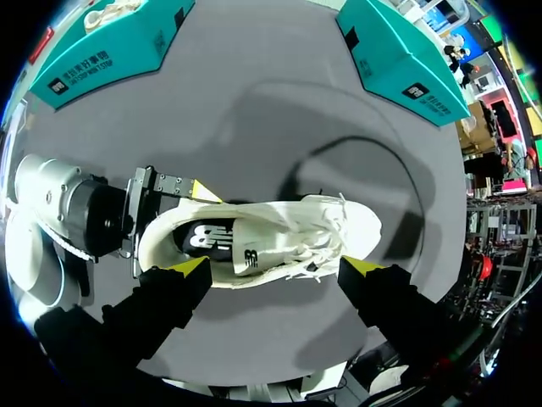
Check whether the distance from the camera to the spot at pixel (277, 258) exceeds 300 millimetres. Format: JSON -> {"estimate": false}
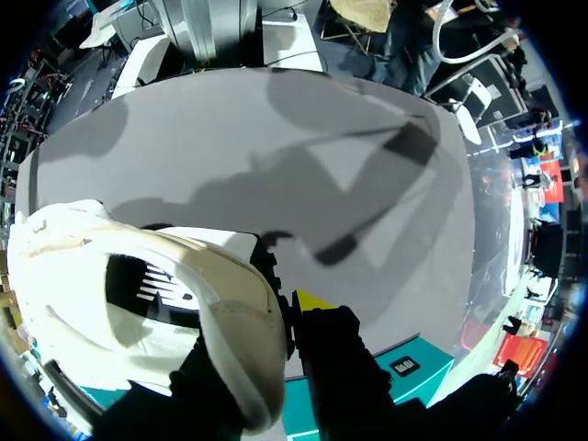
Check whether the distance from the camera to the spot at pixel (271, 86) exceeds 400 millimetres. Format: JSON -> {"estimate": false}
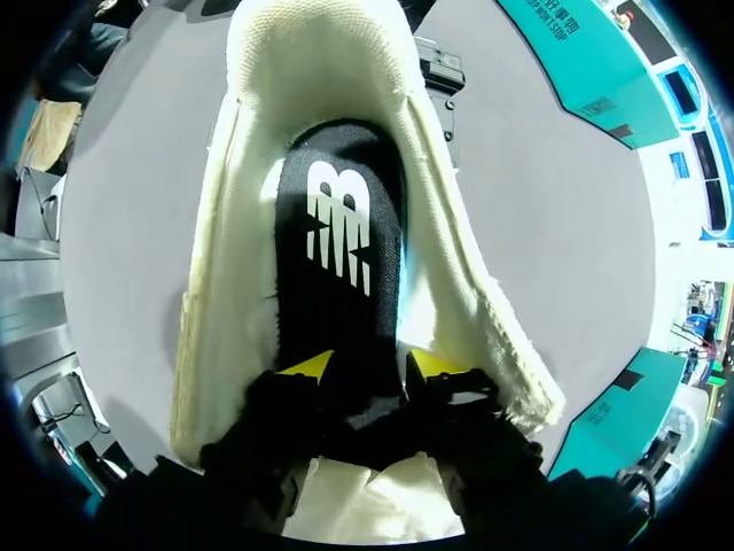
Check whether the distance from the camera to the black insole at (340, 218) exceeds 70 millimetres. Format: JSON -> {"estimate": true}
